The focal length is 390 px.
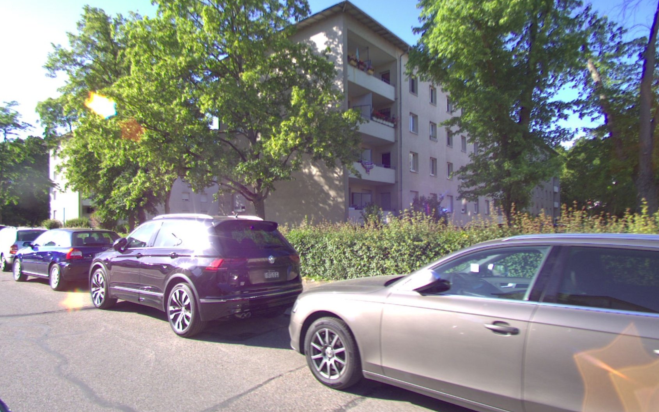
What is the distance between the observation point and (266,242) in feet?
17.7

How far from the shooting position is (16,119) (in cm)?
3848

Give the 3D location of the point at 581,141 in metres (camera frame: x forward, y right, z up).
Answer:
(20.12, 12.43, 3.09)

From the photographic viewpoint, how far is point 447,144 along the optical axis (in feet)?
110

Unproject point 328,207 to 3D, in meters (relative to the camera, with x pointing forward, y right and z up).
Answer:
(22.43, -0.08, -0.08)

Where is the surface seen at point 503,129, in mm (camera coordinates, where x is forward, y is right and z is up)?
(17271, 7423, 3191)

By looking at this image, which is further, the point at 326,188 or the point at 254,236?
the point at 326,188

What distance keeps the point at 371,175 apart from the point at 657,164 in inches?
520

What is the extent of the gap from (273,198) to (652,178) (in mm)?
18931

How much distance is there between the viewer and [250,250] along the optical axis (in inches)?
199

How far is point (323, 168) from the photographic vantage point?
22700 mm

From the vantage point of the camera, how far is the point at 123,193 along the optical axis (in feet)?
79.8

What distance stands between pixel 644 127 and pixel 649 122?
24cm

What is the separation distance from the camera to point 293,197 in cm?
2418

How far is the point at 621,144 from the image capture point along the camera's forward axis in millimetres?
18010

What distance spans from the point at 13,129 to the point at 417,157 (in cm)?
3869

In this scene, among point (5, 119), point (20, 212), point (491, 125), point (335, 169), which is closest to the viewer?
point (491, 125)

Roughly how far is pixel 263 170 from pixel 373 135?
942 centimetres

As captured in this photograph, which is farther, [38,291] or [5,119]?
[5,119]

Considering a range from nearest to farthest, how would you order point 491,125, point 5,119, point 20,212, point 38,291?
point 38,291 < point 491,125 < point 5,119 < point 20,212

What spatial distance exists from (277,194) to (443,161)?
1529 cm

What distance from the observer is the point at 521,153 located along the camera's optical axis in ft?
56.2

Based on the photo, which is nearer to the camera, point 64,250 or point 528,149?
point 64,250
